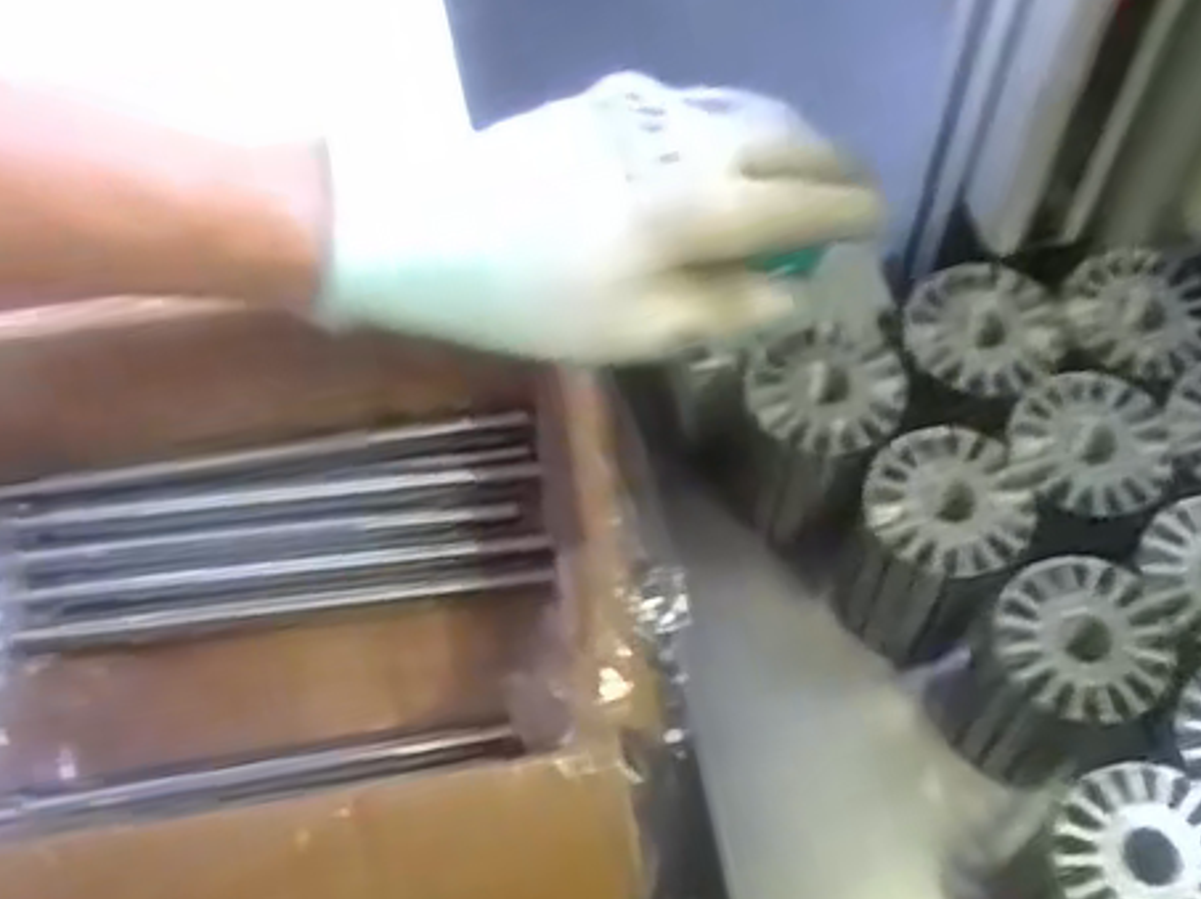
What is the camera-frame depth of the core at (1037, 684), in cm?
48.9
